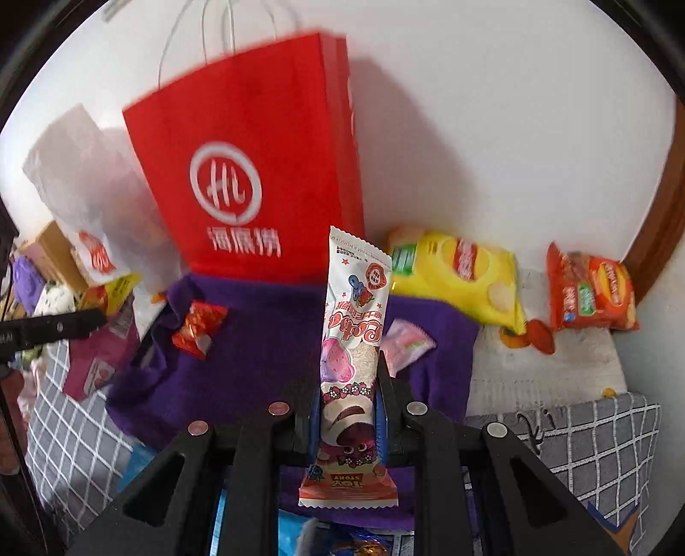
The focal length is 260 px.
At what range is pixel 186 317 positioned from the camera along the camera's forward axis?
27.4cm

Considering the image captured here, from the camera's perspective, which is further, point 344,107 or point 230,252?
point 230,252

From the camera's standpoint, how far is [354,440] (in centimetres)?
9.1

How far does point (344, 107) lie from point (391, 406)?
212mm

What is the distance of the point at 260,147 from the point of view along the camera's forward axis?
0.575 ft

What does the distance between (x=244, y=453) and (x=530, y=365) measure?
0.285 m

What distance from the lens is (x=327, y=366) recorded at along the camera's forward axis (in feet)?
0.327

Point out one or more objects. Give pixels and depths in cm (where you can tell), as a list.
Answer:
- orange chips bag (590,294)
- purple cloth (256,367): 24.7 cm
- red paper bag (256,170): 19.2 cm
- long cake roll wrapper (352,342): 10.4 cm
- small red candy packet (198,327): 25.9 cm
- table (556,372): 21.6 cm

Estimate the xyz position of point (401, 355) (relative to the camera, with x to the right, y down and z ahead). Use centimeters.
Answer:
(4.8, 5.6, 22.7)

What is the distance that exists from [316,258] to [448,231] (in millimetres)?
182

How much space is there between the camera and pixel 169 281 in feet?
1.074

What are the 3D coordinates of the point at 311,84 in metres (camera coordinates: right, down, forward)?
(-0.023, -0.133, 0.130)

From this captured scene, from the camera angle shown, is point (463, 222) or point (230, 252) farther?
point (463, 222)

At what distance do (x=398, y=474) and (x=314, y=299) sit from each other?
189mm

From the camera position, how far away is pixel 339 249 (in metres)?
0.115

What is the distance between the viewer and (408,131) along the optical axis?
0.789ft

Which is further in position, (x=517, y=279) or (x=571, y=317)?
(x=517, y=279)

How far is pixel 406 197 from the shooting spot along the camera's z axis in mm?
300
